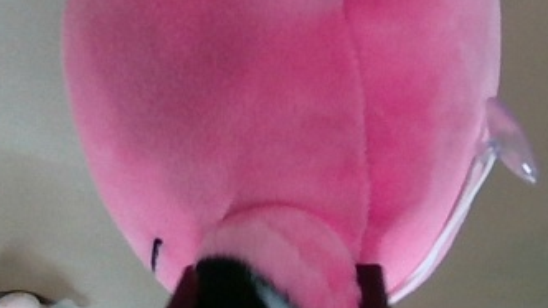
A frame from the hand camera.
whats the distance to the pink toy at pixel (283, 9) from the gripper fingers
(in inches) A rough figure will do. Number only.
3
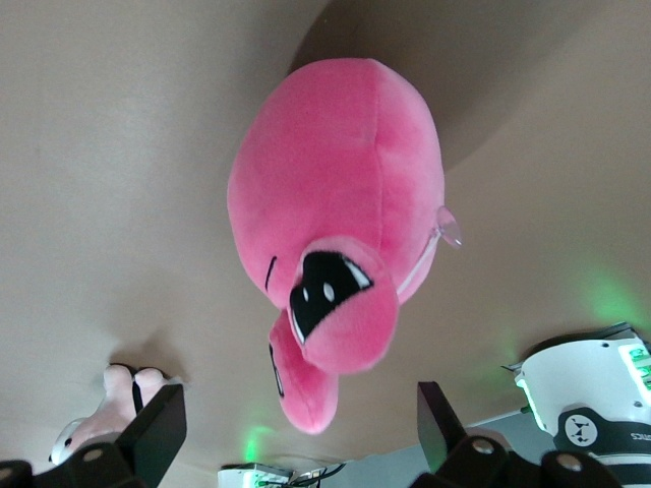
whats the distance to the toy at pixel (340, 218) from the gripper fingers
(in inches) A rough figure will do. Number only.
3
